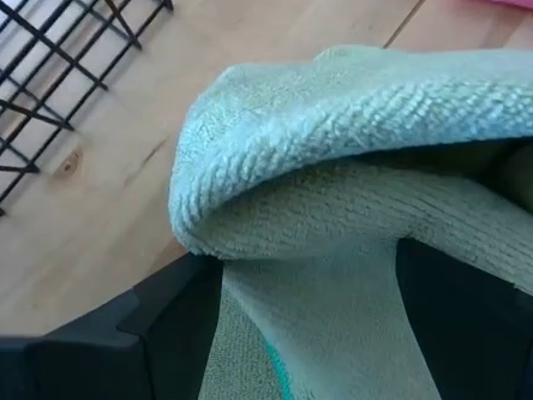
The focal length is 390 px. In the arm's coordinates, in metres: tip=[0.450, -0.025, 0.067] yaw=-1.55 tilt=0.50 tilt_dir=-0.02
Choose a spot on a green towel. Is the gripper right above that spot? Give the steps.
Green towel: at (393, 173)
Going straight down, the gripper lands at: (311, 255)
Gap right in the picture ≈ 0.018 m
Gap up in the picture ≈ 0.020 m
Picture right, in the arm's axes = (cos(yaw), sin(yaw)) = (cos(-1.55), sin(-1.55)) = (0.021, -1.000)
Picture up, in the arm's axes = (-sin(yaw), cos(yaw)) = (1.000, 0.021)
Move = gap right × picture right + gap up × picture up = 0.018 × (0.021, -1.000) + 0.020 × (1.000, 0.021) = (0.020, -0.018) m
Goal = tip + move = (0.450, -0.025) + (0.020, -0.018) = (0.470, -0.043) m
Distance to move = √(0.020² + (-0.018)²) = 0.027 m
Lined up (within 0.02 m)? 0.027 ≥ 0.02, so no
